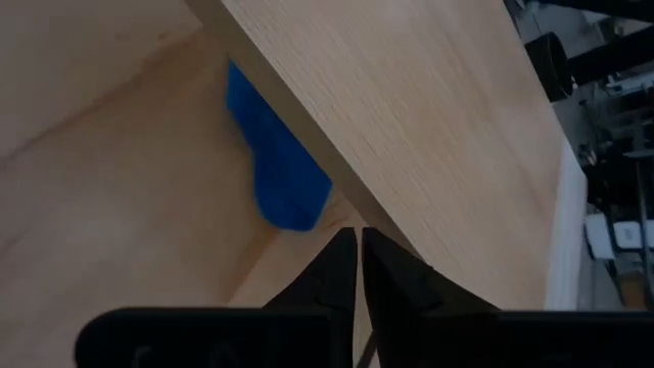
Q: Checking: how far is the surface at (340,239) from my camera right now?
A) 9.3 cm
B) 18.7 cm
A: A) 9.3 cm
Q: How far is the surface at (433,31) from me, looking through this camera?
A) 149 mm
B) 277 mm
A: A) 149 mm
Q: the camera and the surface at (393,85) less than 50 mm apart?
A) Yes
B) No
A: B) No
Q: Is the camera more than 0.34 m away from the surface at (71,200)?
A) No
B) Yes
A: A) No
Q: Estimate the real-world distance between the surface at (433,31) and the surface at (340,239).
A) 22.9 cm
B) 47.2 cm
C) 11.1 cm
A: C) 11.1 cm
